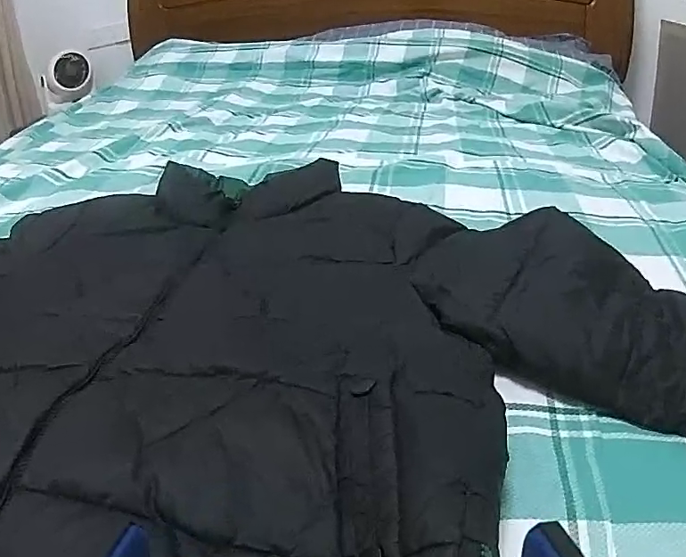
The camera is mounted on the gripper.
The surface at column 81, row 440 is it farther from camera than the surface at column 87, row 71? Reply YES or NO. NO
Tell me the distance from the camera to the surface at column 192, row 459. 26.2 centimetres
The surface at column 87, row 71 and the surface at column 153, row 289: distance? 226.3 centimetres
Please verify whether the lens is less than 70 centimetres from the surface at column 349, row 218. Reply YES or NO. YES
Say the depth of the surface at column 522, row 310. 38.8 centimetres
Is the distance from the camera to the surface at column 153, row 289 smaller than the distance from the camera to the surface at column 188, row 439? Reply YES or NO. NO
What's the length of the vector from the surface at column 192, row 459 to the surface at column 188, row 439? 1.5 centimetres
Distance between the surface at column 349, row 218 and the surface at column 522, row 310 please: 23.3 centimetres
